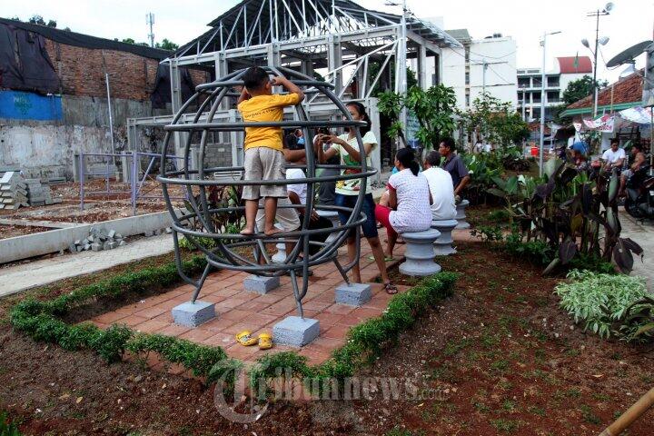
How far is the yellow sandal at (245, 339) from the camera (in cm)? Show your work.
Edge pixels: (235, 338), (257, 338)
True span ≈ 15.1 cm
Span in pixels = 257 - 235 = 22 px
Focal length ≈ 520 px
Depth = focal length · true span / span in pixels = 520 · 15.1 / 22 = 356.9 cm
